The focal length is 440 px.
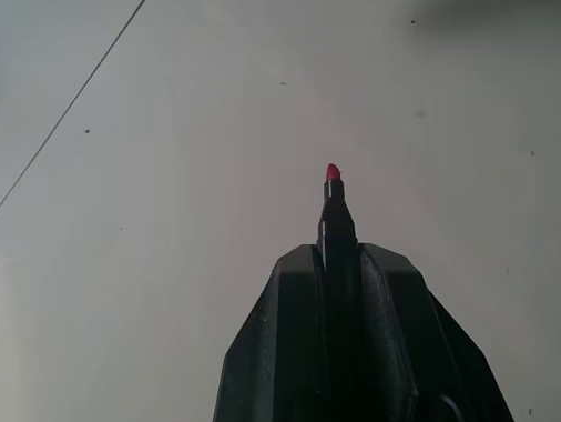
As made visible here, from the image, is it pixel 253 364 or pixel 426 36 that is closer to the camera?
pixel 253 364

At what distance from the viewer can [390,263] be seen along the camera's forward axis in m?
0.08

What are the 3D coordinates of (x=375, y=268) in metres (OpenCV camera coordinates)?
(0.017, 0.010, 0.077)

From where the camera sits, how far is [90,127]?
0.826 feet

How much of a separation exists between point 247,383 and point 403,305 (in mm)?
26

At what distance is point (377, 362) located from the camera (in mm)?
67

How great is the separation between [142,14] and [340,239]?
27.6 cm

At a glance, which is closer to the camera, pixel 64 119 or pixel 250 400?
pixel 250 400

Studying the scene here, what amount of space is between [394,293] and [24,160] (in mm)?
240

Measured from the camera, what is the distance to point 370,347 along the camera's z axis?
0.233 feet

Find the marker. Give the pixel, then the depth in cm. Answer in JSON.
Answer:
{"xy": [333, 208], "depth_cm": 10.2}

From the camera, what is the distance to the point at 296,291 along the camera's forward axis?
7.2 centimetres

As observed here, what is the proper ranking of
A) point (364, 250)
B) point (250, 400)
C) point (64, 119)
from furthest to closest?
point (64, 119) > point (364, 250) > point (250, 400)

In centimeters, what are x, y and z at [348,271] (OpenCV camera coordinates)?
(1.3, 1.2, 8.4)

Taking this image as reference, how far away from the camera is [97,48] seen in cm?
28.8

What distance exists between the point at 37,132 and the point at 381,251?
0.781ft

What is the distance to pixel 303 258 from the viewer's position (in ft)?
0.28

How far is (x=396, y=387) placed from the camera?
5.9 centimetres
